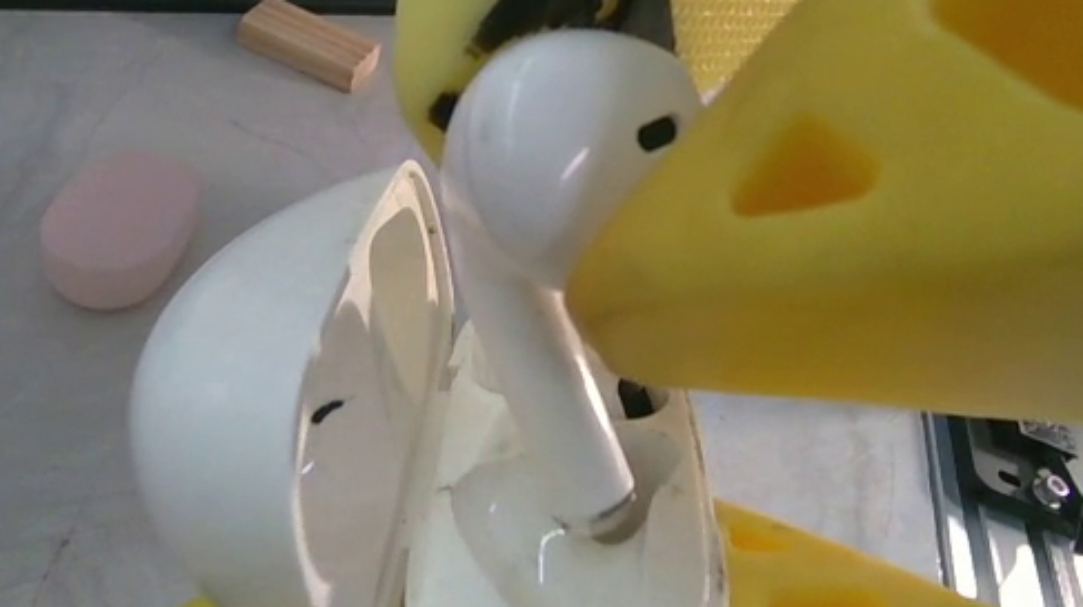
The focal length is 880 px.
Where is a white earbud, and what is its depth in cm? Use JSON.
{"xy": [548, 141], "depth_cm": 4.7}
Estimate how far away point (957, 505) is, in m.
0.357
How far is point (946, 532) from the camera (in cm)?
34.4
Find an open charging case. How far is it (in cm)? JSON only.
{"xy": [292, 396], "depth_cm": 5.0}
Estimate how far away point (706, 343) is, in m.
0.045
